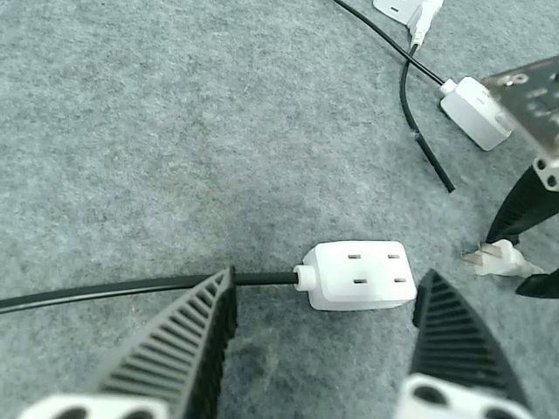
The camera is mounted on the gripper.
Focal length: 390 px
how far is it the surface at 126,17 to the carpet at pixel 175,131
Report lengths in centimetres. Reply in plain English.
A straight line from the surface at 126,17 to the carpet at pixel 175,131 would be 8.7 centimetres long.

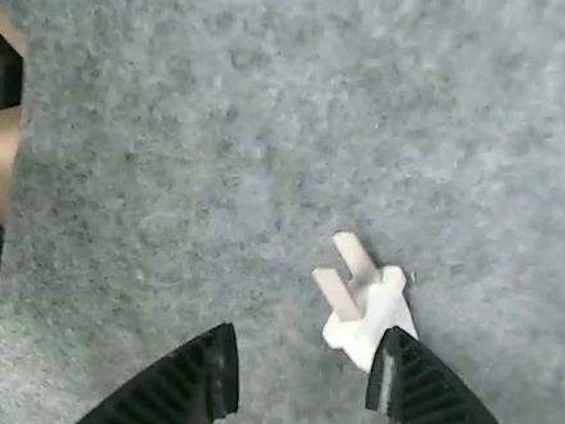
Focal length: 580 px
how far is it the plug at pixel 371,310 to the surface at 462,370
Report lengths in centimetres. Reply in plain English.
A straight line from the plug at pixel 371,310 to the surface at 462,370 would be 3.0 centimetres long.

